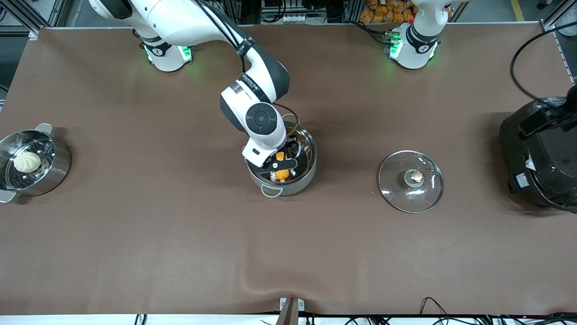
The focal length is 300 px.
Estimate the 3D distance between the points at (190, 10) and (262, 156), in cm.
36.3
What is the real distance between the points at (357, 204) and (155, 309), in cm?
75.8
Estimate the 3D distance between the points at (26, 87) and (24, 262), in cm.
73.3
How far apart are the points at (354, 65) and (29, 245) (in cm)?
139.7
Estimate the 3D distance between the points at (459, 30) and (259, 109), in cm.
118.8
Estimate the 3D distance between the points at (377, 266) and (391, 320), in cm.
16.5
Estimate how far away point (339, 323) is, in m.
0.951
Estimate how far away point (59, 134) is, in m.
1.188
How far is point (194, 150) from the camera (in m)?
1.156
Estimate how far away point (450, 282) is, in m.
0.971
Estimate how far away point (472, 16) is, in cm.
235.2
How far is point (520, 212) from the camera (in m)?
1.045
